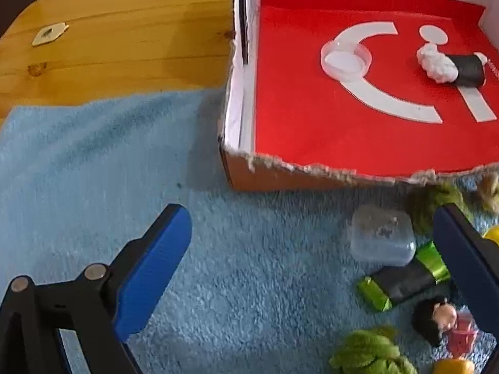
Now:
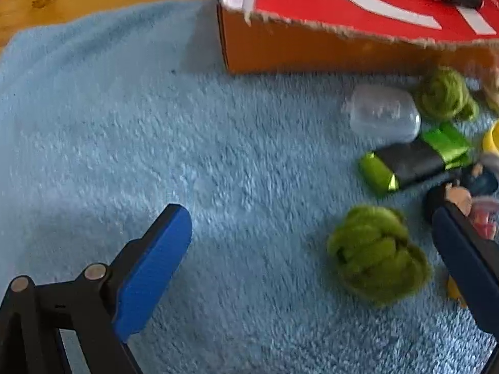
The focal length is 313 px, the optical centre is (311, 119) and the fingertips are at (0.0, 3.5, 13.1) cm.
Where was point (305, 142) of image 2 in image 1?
[309, 264]
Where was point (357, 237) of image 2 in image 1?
[354, 361]
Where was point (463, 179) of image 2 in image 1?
[450, 296]
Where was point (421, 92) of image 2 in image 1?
[419, 211]
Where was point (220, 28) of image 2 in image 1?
[223, 161]
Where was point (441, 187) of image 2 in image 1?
[430, 305]
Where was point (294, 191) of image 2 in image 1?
[300, 311]
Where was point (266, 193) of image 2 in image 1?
[275, 314]
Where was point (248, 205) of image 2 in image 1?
[260, 324]
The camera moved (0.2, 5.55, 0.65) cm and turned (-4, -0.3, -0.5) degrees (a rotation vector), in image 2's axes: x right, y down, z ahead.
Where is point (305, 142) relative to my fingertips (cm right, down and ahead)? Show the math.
Match in image 1: (309, 264)
Lens distortion: too large to triangulate
Estimated depth ≈ 15.3 cm
Right of the camera = (x − centre x) × depth / focal length = (305 − 311) × 15.3 / 313 = -0.3 cm
Down from the camera = (y − centre y) × depth / focal length = (142 − 119) × 15.3 / 313 = 1.1 cm
Offset = (right, down, depth) − fingertips = (-0.3, 1.1, 15.3) − (0.0, 3.5, 13.1) = (-0.3, -2.4, 2.2) cm
Would the fingertips close on that exact spot? no
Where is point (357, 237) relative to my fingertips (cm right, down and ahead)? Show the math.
Match in image 1: (354, 361)
Lens distortion: too large to triangulate
Estimated depth ≈ 10.4 cm
Right of the camera ≈ 1.6 cm
Down from the camera ≈ 4.1 cm
Offset = (right, down, depth) − fingertips = (1.6, 4.1, 10.4) − (0.0, 3.5, 13.1) = (1.6, 0.6, -2.7) cm
Would the fingertips close on that exact spot? maybe
